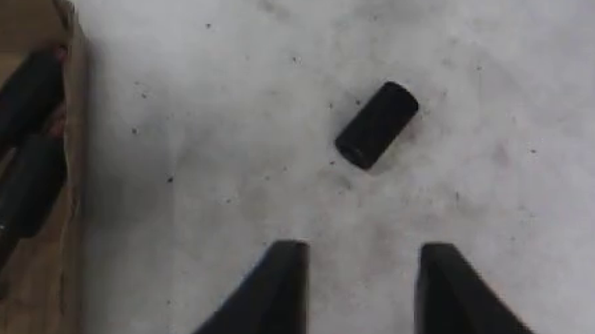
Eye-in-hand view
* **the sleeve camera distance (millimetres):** 229
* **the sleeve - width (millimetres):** 16
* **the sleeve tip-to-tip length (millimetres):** 33
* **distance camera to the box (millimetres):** 209
